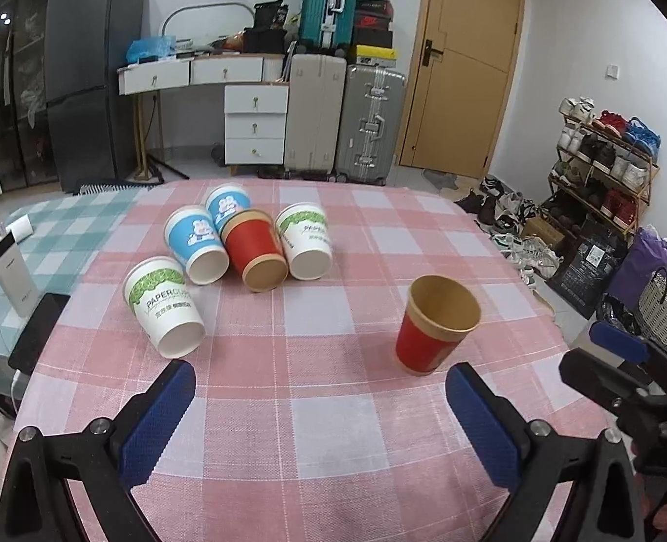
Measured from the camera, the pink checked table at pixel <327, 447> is 25 cm away.
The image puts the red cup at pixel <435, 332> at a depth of 27 cm.
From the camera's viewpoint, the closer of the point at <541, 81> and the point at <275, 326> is the point at <275, 326>.
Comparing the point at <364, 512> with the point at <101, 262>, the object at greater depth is the point at <101, 262>.
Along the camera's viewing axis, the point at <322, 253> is 40 cm out.
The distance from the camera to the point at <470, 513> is 19 cm.
